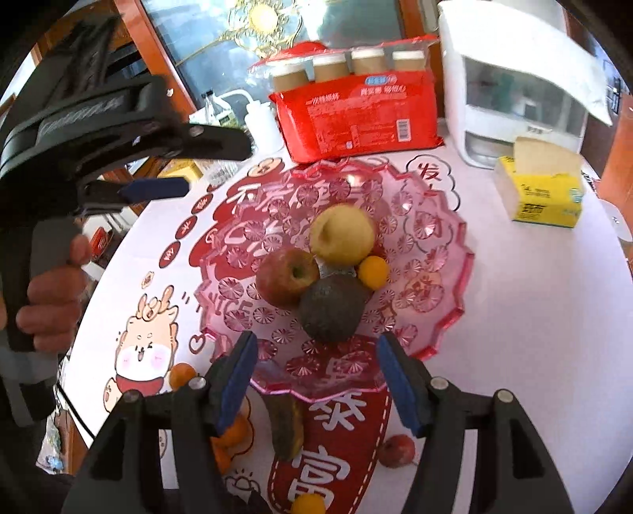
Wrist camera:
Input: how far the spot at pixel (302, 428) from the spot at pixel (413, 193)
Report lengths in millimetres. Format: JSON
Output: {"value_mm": 264}
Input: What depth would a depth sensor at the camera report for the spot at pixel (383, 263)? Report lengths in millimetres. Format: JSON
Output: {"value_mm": 238}
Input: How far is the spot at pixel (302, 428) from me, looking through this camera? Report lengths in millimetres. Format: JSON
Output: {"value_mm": 184}
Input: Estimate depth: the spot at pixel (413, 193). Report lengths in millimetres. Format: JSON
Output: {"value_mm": 244}
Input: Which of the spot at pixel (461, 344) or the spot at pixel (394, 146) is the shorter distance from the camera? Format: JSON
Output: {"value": "spot at pixel (461, 344)"}
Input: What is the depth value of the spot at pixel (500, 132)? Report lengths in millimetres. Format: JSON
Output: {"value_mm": 230}
